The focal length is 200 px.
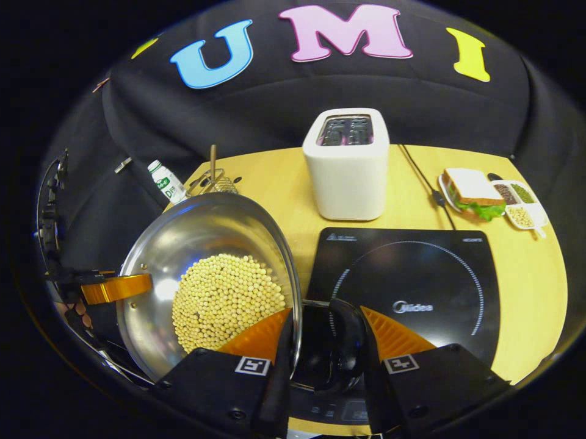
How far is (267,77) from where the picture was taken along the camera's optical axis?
48.2 centimetres

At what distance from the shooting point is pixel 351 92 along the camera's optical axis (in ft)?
1.584

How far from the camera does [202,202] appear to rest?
0.217 metres

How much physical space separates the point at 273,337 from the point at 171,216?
211 millimetres

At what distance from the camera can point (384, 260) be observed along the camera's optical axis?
239 mm

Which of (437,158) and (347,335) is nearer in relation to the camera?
(347,335)

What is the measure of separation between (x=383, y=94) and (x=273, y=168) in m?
0.446

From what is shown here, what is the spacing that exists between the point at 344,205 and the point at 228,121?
0.601m

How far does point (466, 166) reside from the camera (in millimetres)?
352

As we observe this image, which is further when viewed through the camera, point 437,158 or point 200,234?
point 437,158

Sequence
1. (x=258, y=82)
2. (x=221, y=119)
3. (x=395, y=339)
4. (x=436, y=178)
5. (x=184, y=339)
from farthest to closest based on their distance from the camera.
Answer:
(x=221, y=119)
(x=258, y=82)
(x=436, y=178)
(x=184, y=339)
(x=395, y=339)

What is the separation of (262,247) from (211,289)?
9.3 cm

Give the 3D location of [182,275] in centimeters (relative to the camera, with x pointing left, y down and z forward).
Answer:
(15.9, 8.6, 23.9)

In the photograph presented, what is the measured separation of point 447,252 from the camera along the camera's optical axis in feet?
0.685

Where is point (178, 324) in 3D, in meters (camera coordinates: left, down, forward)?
(0.157, 0.150, 0.191)

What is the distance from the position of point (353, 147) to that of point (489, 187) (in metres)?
0.302

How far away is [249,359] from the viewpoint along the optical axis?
66 mm

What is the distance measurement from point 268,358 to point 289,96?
0.708 metres

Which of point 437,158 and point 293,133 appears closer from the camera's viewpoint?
point 437,158

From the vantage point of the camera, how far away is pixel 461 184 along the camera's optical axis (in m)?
0.275

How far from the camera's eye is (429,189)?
34.6cm

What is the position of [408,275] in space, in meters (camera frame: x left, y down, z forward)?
(-0.145, 0.082, 0.212)

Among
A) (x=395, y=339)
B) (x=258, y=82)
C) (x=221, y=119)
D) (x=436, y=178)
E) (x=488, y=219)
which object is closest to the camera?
(x=395, y=339)
